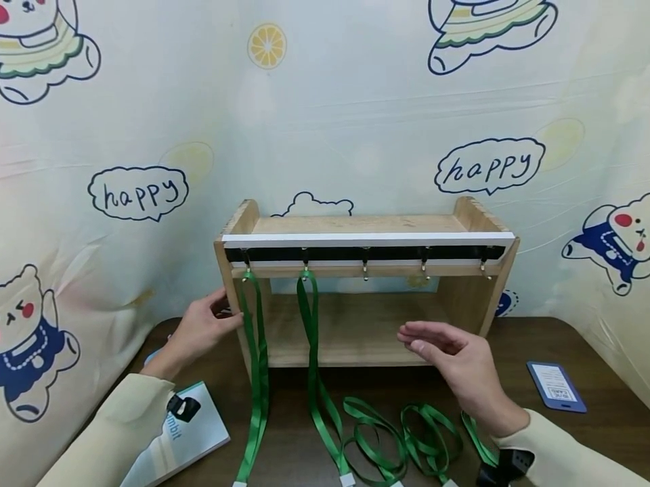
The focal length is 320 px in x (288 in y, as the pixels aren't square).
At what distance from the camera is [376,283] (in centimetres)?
72.9

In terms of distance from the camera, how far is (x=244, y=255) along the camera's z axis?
1.387 feet

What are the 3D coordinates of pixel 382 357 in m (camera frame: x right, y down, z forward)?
(0.102, 0.223, 0.559)

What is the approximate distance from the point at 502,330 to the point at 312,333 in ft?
1.983

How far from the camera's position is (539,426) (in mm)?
329

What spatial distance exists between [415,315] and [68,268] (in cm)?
66.2

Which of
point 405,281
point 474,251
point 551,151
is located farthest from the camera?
point 405,281

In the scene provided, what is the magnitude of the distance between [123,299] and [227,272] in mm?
388

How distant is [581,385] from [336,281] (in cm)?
53.6

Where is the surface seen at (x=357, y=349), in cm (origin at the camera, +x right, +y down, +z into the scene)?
(5.9, 21.3, 57.3)

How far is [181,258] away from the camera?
2.362 feet

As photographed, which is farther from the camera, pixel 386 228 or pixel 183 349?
pixel 386 228

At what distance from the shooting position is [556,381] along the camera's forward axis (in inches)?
24.23

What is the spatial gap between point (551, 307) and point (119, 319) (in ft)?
3.304

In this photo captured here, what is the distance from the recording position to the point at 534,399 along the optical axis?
1.940 ft

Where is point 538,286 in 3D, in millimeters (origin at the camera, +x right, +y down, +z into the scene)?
(503, 113, 737)

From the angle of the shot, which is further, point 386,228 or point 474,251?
point 386,228

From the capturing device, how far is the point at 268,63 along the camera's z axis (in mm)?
489

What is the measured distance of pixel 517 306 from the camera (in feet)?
2.527

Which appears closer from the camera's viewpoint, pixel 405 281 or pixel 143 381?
pixel 143 381

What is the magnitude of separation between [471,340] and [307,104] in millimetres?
447

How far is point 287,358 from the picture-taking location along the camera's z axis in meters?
0.561

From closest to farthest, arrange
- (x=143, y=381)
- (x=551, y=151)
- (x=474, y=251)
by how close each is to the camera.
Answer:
(x=143, y=381) < (x=474, y=251) < (x=551, y=151)
